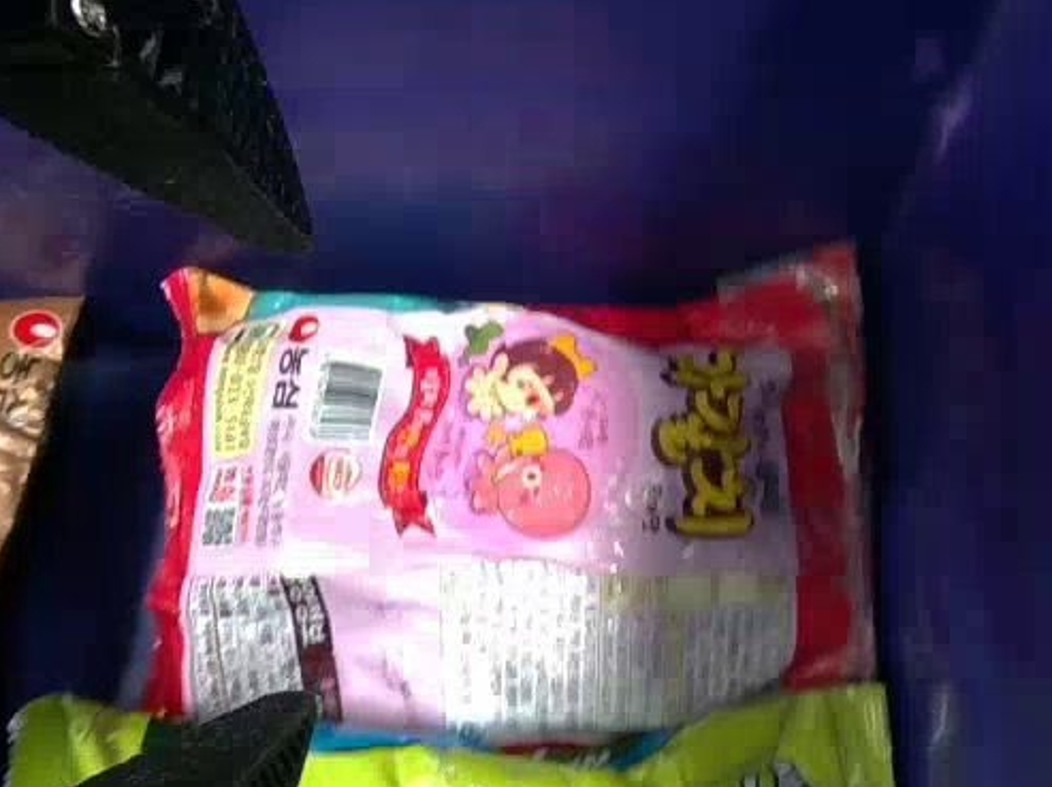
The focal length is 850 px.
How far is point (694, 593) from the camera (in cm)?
24.7
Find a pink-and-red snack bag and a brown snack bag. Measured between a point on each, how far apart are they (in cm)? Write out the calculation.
Pink-and-red snack bag: pixel (487, 517), depth ~ 24.5 cm
Brown snack bag: pixel (13, 340), depth ~ 28.5 cm
Offset across the image ~ 18.0 cm
Depth offset = 28.5 - 24.5 = 4.0 cm
Straight-line distance = sqrt(offset across the image**2 + depth offset**2) = sqrt(18.0**2 + 4.0**2) = 18.4 cm
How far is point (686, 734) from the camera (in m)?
0.231
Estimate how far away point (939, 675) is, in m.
0.229
